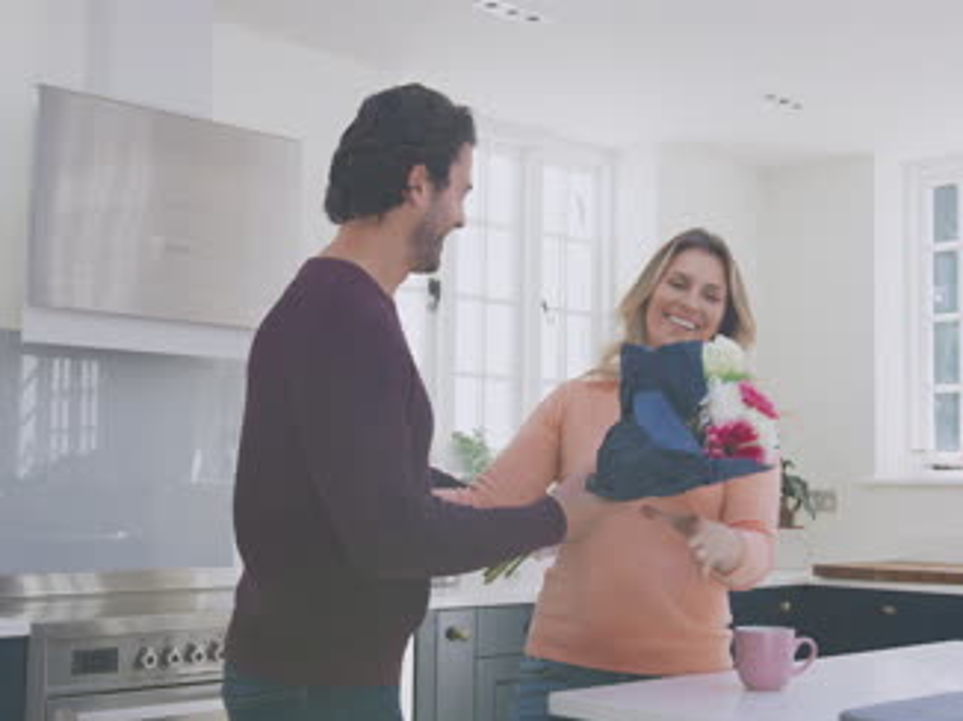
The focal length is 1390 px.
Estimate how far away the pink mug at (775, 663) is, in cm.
178.4
